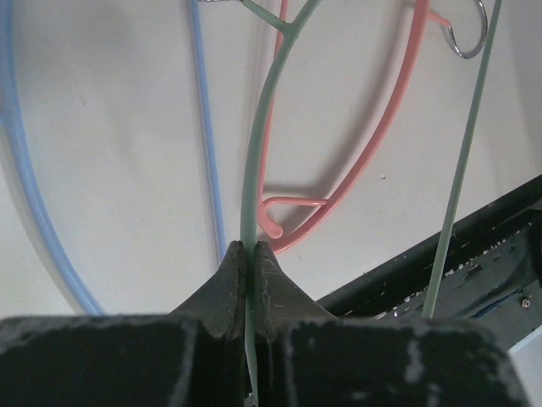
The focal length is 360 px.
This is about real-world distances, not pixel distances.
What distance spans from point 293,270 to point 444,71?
211 mm

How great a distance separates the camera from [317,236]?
0.281m

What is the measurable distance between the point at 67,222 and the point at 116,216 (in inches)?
1.08

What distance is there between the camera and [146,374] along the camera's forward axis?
31mm

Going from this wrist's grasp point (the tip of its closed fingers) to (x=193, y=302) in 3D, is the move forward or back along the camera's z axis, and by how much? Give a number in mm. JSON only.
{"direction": "back", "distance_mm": 64}

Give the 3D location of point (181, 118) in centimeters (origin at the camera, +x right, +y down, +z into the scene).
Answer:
(-5.7, -5.4, 22.9)

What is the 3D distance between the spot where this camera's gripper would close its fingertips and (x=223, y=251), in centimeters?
10.2

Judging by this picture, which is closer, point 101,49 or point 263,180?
point 101,49

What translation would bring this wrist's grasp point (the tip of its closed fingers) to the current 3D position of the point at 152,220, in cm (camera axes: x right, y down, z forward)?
(-6.8, -0.7, 8.0)

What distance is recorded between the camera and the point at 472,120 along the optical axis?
0.333 m

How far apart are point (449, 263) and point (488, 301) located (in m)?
0.067

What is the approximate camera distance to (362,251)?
0.301 meters

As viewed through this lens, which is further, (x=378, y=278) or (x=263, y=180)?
(x=378, y=278)

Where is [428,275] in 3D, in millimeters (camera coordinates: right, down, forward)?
(144, 65, 337)

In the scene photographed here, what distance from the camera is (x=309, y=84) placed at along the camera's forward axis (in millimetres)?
262

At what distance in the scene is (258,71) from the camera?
0.246m

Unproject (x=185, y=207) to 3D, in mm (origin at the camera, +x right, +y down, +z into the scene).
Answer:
(-56, 2, 237)

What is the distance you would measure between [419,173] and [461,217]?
0.227 feet

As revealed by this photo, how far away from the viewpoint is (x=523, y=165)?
1.214ft

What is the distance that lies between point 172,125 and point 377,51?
0.168 meters

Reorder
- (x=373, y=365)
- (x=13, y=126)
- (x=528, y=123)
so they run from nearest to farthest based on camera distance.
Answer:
(x=373, y=365) < (x=13, y=126) < (x=528, y=123)

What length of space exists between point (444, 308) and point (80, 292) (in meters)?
0.309

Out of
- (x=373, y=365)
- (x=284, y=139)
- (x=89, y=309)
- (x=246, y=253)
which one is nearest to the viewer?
(x=373, y=365)

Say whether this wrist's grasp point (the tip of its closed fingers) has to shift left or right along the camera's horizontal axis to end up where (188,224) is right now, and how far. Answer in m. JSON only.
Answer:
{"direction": "left", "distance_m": 0.047}

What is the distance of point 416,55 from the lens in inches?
11.57

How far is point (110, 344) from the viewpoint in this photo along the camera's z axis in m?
0.032

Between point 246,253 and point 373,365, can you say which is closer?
point 373,365
